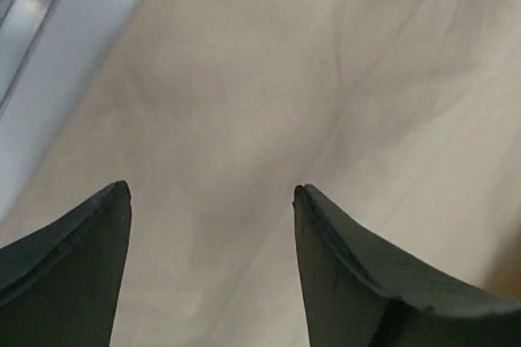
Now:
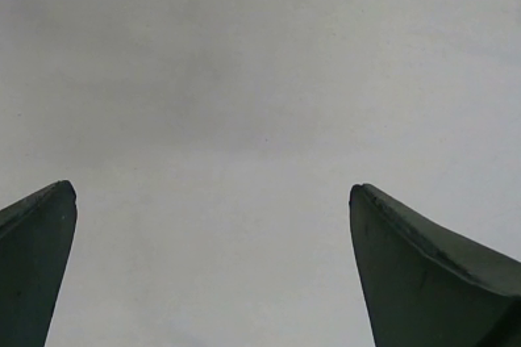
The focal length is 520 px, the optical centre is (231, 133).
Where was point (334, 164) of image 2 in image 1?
out of view
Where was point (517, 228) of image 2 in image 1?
out of view
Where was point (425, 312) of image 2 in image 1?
on the gripper
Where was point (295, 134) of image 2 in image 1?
out of view
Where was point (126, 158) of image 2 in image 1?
out of view
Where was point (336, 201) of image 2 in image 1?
out of view
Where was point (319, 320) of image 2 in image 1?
out of view
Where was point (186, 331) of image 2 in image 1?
out of view
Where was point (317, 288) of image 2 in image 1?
out of view
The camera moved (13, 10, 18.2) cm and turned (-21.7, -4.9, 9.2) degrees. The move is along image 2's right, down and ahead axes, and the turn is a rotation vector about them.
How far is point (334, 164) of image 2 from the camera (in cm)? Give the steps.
In image 1: out of view, so can't triangulate
Depth ~ 27.9 cm
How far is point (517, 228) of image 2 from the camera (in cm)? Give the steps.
In image 1: out of view, so can't triangulate
Depth ~ 35.5 cm
